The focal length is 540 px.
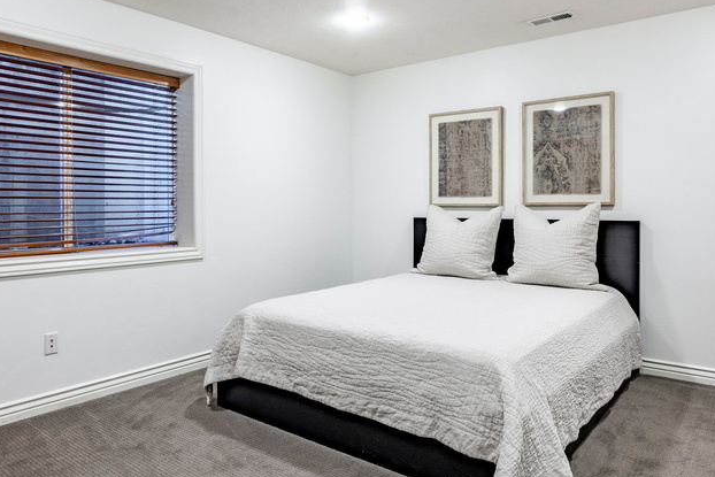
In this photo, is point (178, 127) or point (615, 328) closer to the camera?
point (615, 328)

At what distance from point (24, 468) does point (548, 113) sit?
3.70 meters

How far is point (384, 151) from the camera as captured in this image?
4769 millimetres

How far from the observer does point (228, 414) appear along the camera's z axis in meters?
2.87

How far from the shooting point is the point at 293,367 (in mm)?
2591

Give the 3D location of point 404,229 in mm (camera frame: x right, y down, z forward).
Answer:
(384, -86, 4676)

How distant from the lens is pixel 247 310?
2856 millimetres

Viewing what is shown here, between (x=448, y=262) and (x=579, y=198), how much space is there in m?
0.99

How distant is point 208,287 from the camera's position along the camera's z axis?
3721 mm

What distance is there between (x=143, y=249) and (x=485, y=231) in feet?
7.61

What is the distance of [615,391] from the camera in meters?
2.91

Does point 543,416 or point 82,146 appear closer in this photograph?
point 543,416

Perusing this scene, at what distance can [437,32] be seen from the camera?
147 inches

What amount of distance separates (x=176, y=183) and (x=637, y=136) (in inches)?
122

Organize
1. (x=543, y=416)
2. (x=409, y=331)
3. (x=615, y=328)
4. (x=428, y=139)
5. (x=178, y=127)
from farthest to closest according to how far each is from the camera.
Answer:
(x=428, y=139), (x=178, y=127), (x=615, y=328), (x=409, y=331), (x=543, y=416)

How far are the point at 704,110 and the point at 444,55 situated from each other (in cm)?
182

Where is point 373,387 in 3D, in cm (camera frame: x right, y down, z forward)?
(6, 62, 231)

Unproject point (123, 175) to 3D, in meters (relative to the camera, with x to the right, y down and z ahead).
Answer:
(-1.51, -0.41, 3.39)

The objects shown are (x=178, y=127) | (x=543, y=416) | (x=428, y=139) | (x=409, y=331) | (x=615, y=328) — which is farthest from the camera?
(x=428, y=139)

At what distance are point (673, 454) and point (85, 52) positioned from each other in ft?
11.7

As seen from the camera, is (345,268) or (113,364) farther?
(345,268)

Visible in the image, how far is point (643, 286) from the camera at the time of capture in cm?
364

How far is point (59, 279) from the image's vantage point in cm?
290
